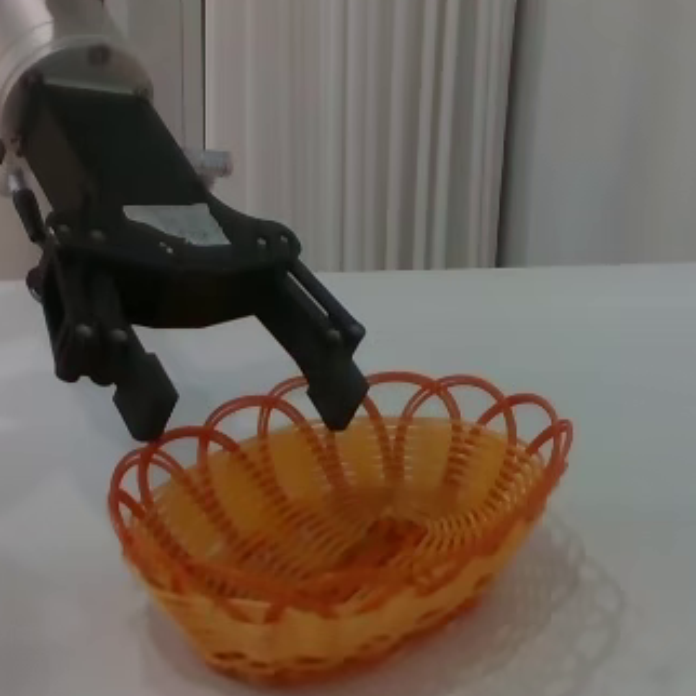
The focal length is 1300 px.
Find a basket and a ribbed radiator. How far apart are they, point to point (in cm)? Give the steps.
Basket: at (303, 547), depth ≈ 45.1 cm
Ribbed radiator: at (355, 46), depth ≈ 171.8 cm
Difference across the image ≈ 56.6 cm
Depth difference = 171.8 − 45.1 = 126.7 cm
Straight-line distance = √(difference across the image² + depth difference²) = √(56.6² + 126.7²) = 138.8 cm
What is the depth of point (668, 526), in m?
0.482
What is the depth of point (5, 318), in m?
0.698
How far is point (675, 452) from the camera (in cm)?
54.8
